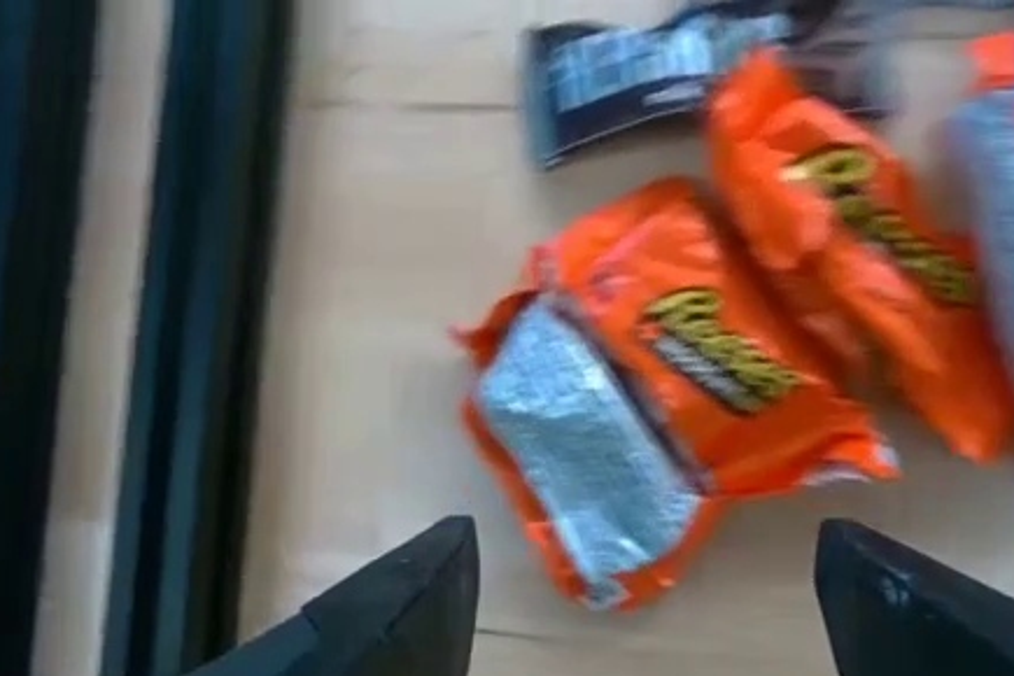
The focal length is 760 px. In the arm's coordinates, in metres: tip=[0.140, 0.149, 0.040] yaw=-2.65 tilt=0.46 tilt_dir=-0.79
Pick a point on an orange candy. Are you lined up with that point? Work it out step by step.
Orange candy: pixel (677, 374)
Spot straight below the gripper: (668, 541)
Error right in the image: about 0.002 m
Error up in the image: about 0.034 m
Image right, in the arm's axes = (cos(yaw), sin(yaw)) = (cos(-2.65), sin(-2.65)) = (-0.882, -0.472)
Image up, in the arm's axes = (-sin(yaw), cos(yaw)) = (0.472, -0.882)
Move = error right * image right + error up * image up = 0.002 * (-0.882, -0.472) + 0.034 * (0.472, -0.882) = (0.014, -0.031) m
Target = tip + move = (0.140, 0.149) + (0.014, -0.031) = (0.154, 0.118) m
Length of the move = sqrt(0.014^2 + (-0.031)^2) = 0.034 m
Lined up (within 0.02 m)? 0.034 >= 0.02, so no
